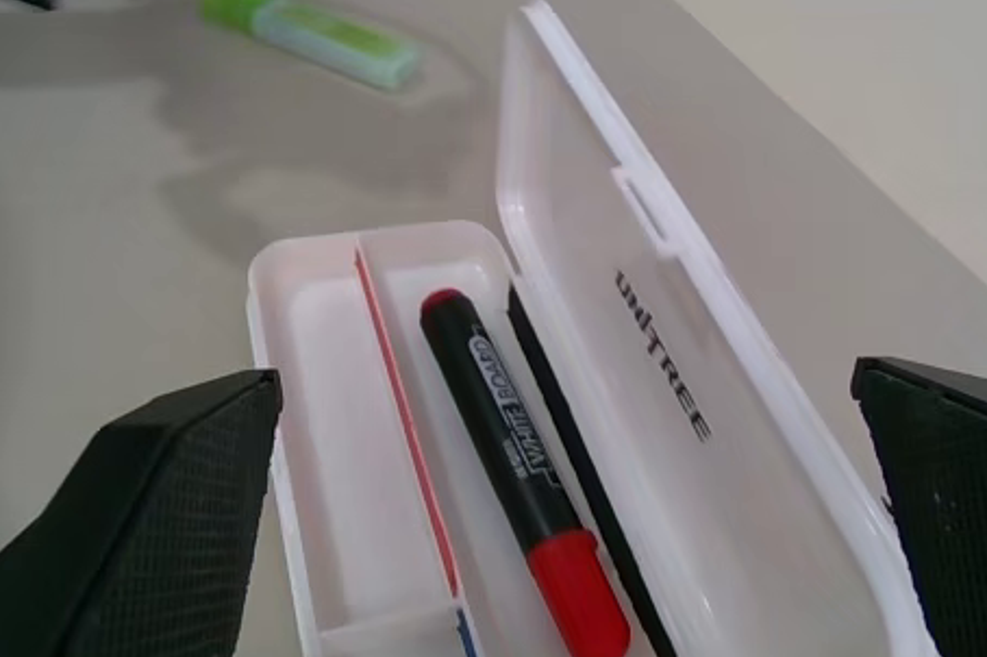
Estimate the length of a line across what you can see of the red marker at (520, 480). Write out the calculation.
True span: about 1.8 cm
Edges: (495, 492), (552, 465)
Span in pixels = sqrt((552 - 495)^2 + (492 - 465)^2) = 63 px
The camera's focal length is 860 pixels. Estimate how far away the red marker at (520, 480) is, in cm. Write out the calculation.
Distance = focal length * true span / span in pixels = 860 * 1.8 / 63 = 24.6 cm
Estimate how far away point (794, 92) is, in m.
0.430
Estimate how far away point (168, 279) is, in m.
0.300
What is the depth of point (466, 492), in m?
0.264
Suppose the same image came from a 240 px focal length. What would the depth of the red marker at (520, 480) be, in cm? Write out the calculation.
Distance = focal length * true span / span in pixels = 240 * 1.8 / 63 = 6.9 cm
